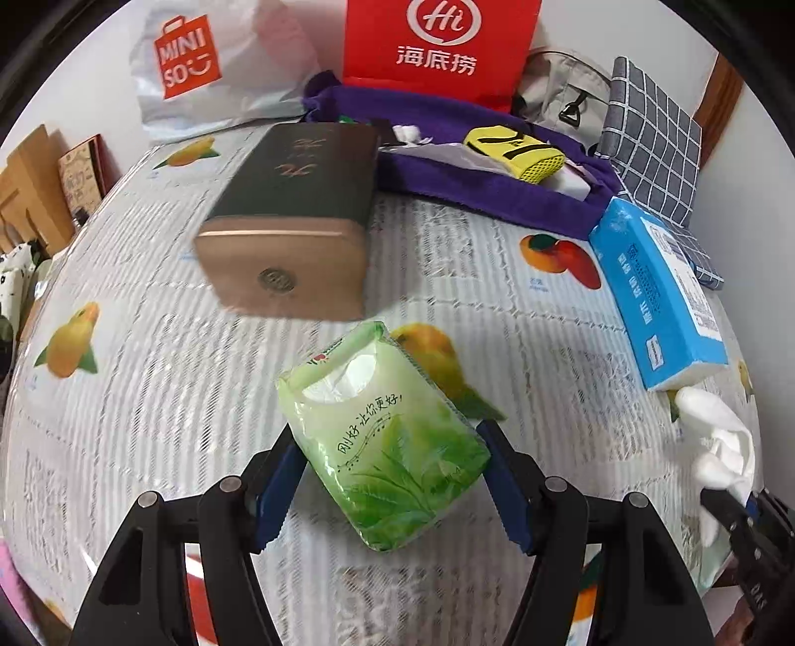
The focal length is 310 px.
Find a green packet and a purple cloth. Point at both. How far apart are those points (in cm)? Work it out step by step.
Green packet: pixel (387, 445), depth: about 9.6 cm
Purple cloth: pixel (506, 198), depth: about 20.7 cm
Difference across the image: about 17.2 cm
Depth difference = 20.7 - 9.6 = 11.1 cm
Distance = sqrt(difference across the image^2 + depth difference^2) = sqrt(17.2^2 + 11.1^2) = 20.5 cm
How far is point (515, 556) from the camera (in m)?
0.12
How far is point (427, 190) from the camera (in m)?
0.21
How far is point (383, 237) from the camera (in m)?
0.20
